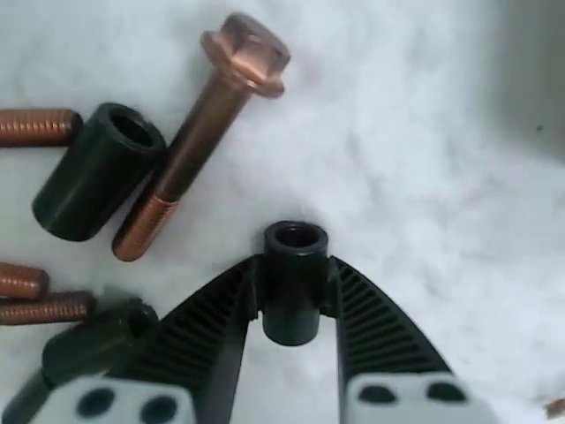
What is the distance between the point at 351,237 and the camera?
12.6cm

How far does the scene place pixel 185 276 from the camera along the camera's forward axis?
13.3 cm

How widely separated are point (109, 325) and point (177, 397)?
6.2 centimetres

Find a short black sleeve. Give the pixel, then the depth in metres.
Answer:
(293, 283), 0.117 metres

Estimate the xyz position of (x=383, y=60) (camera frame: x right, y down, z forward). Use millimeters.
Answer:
(23, -38, 101)

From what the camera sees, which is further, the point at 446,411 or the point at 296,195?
the point at 296,195

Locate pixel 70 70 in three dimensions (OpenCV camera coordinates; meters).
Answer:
(-0.057, -0.037, 0.103)

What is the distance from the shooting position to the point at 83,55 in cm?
10.1

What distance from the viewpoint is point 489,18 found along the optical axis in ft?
0.313

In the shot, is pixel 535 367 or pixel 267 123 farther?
pixel 535 367

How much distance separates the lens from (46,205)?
0.330 ft

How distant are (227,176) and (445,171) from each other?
6.3cm

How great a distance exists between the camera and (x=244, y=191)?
11.9cm

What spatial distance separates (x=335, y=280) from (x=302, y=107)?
0.050m

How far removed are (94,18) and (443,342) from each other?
14.7 cm

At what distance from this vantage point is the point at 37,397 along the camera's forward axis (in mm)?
131

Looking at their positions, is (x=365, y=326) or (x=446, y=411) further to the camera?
(x=365, y=326)

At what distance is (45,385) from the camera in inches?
5.12

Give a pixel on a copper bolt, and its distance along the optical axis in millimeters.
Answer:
(207, 132), 102 millimeters
